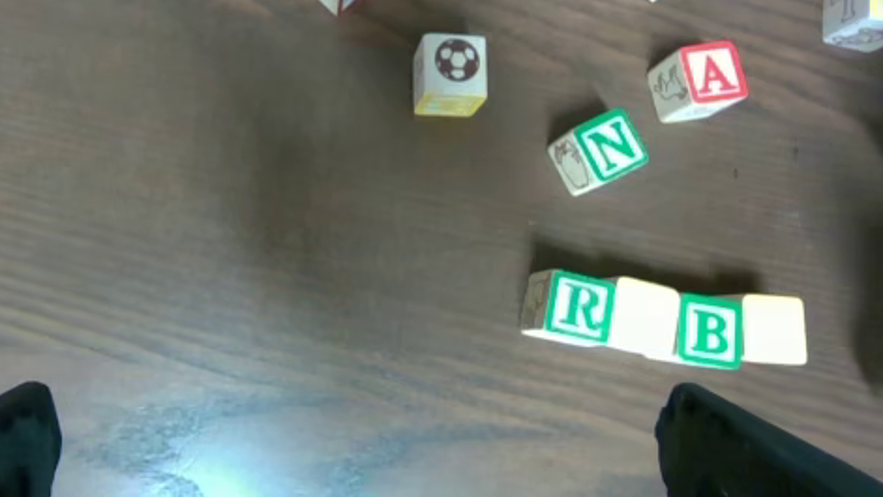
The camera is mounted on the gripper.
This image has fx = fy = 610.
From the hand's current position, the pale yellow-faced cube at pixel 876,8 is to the right.
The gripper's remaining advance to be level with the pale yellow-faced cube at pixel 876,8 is 0.252m.
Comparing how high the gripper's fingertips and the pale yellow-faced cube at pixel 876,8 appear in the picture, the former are lower.
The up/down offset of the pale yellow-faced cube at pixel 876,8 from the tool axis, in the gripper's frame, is 0.027m up.
